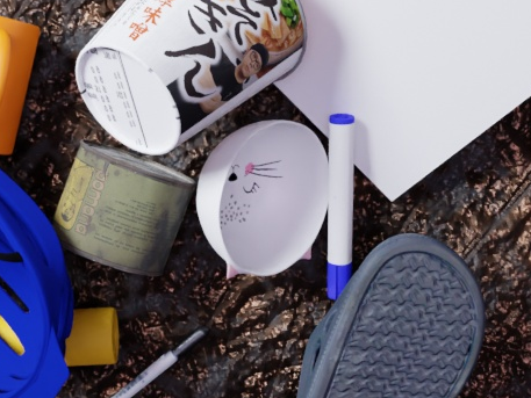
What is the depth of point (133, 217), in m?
0.74
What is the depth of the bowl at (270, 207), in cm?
78.4
